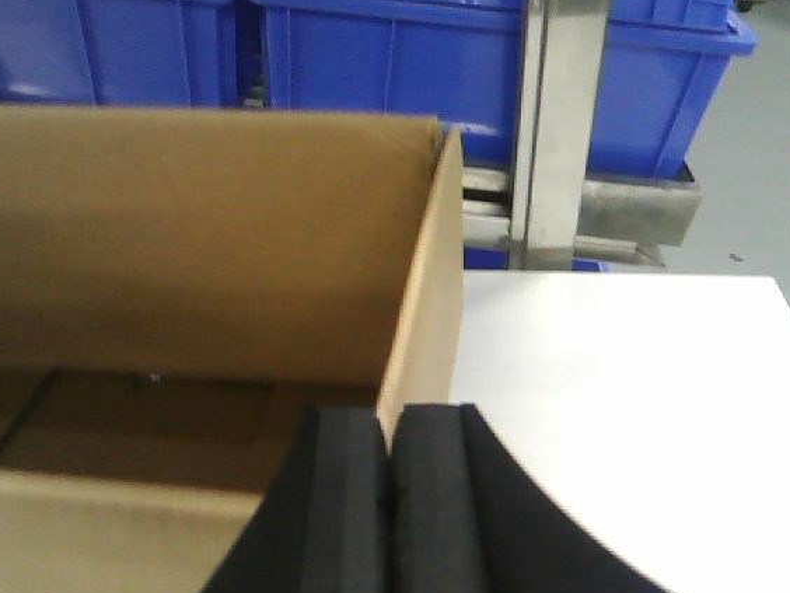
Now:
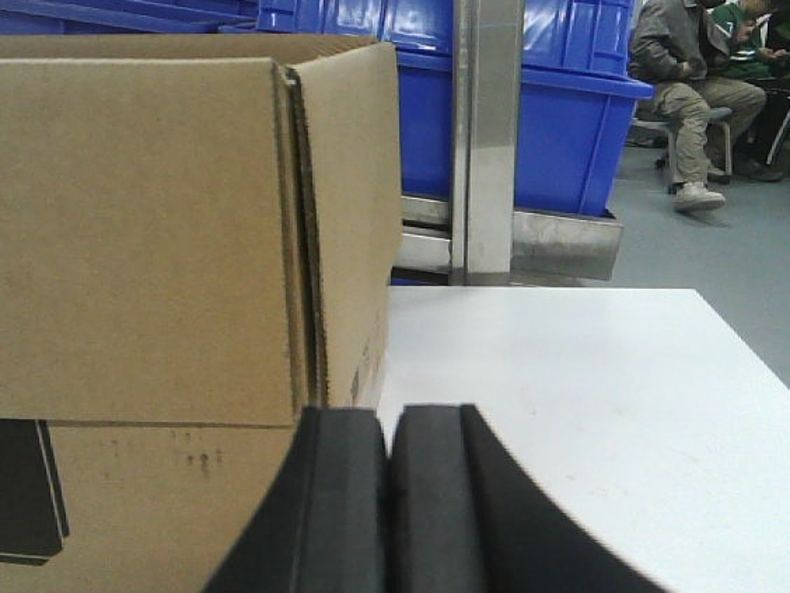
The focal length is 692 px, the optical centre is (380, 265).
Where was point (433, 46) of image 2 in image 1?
[497, 0]
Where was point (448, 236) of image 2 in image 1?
[508, 213]
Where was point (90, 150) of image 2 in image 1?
[148, 569]
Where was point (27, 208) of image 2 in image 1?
out of view
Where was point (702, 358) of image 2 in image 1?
[775, 393]
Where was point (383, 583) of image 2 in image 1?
on the gripper
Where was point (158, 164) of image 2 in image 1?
hidden
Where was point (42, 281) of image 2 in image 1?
out of view
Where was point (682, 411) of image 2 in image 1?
[748, 477]
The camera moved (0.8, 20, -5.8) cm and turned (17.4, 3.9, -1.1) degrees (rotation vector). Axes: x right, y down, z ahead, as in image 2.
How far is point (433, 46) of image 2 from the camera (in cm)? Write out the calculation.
In image 1: (497, 0)
Lens distortion: small
Corrected for the turn = (497, 0) rotated by (-17.4, -3.9, 1.1) degrees = (446, 225)
Parallax in y = 225 − 46 = 179 px
Pixels from centre = 225 − 265 = -40 px
Depth = (focal length × move down − pixels from centre × move ahead) ÷ parallax = (692 × 20 − (-40) × (-5.8)) ÷ 179 = (13840 − 232) ÷ 179 = 13608 ÷ 179 = 76.0 cm
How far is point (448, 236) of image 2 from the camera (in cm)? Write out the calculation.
In image 1: (508, 213)
Lens distortion: small
Corrected for the turn = (508, 213) rotated by (-17.4, -3.9, 1.1) degrees = (461, 428)
Parallax in y = 428 − 236 = 192 px
Pixels from centre = 428 − 265 = 163 px
Depth = (focal length × move down − pixels from centre × move ahead) ÷ parallax = (692 × 20 − 163 × (-5.8)) ÷ 192 = (13840 − (-945.4)) ÷ 192 = 14785.4 ÷ 192 = 77.0 cm
